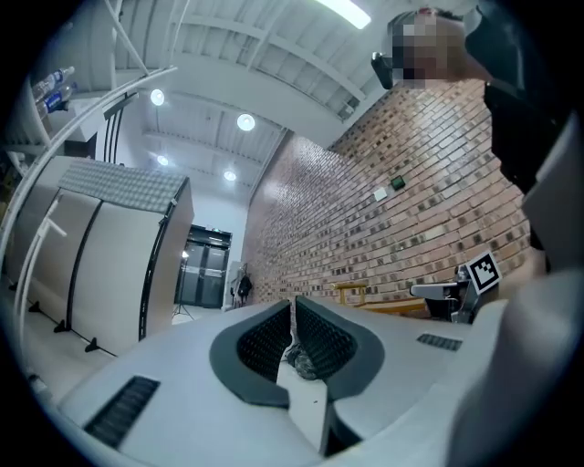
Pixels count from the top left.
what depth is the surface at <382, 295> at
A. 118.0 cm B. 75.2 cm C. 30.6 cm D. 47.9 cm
B
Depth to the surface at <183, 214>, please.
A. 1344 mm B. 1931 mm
A
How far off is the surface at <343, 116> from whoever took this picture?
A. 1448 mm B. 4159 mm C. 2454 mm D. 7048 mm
A
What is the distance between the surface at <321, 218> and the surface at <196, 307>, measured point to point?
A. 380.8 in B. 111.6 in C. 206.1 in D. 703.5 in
C
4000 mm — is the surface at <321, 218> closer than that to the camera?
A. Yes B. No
A
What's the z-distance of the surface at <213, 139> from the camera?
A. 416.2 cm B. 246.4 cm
A
